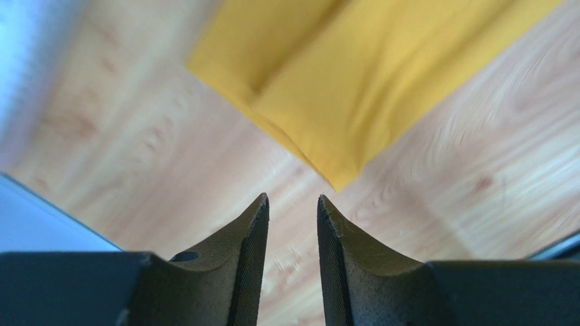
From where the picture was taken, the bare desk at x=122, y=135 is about 0.273 meters away.
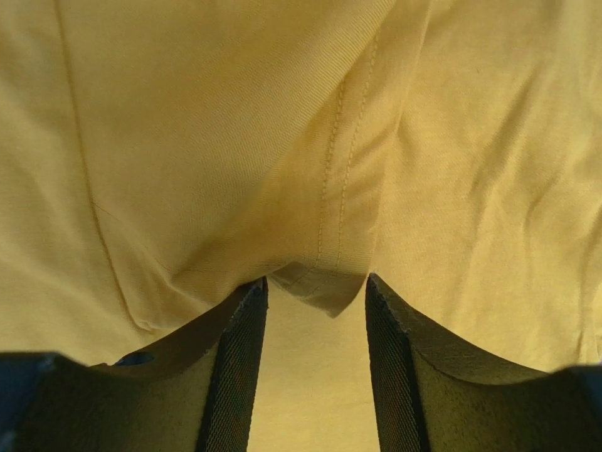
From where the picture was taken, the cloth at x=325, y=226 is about 0.143 meters away.
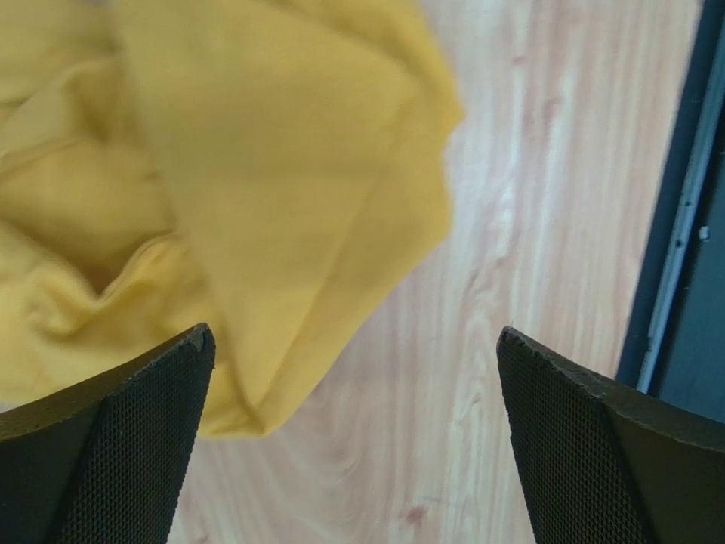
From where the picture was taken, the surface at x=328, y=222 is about 0.229 meters away.
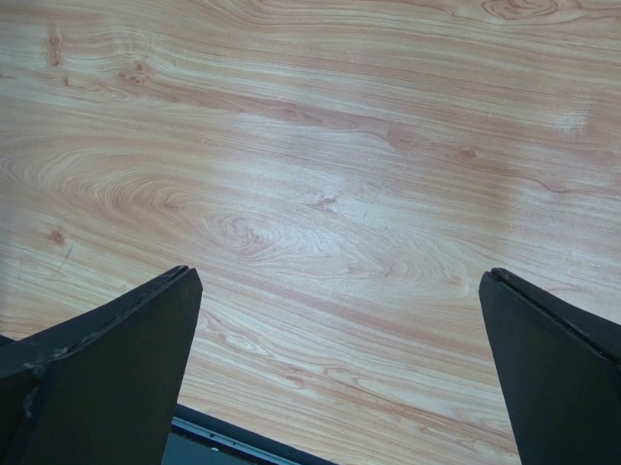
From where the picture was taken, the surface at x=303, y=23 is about 0.359 meters away.
